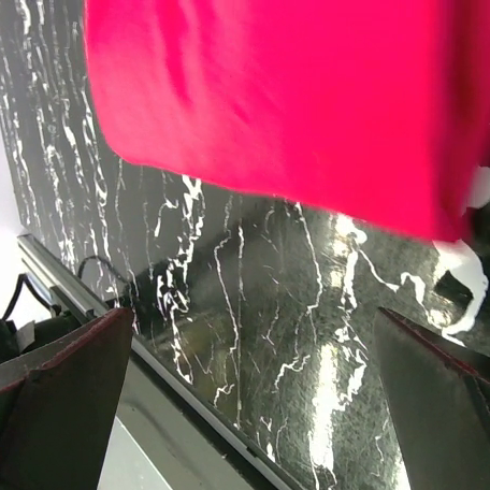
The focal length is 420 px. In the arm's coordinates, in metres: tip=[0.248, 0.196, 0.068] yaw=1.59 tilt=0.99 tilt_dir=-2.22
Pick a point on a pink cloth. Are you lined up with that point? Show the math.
Pink cloth: pixel (348, 106)
Going straight down, the gripper lands at: (353, 279)
Gap right in the image: about 0.006 m
Gap up in the image: about 0.070 m
Image right, in the arm's axes = (cos(yaw), sin(yaw)) = (cos(1.59), sin(1.59)) = (-0.019, 1.000)
Image up, in the arm's axes = (-sin(yaw), cos(yaw)) = (-1.000, -0.019)
Move = gap right * image right + gap up * image up = 0.006 * (-0.019, 1.000) + 0.070 * (-1.000, -0.019) = (-0.070, 0.005) m
Target = tip + move = (0.248, 0.196) + (-0.070, 0.005) = (0.178, 0.201) m
Distance to move = sqrt((-0.070)^2 + 0.005^2) = 0.070 m
Lined up (within 0.02 m)? 0.070 >= 0.02, so no
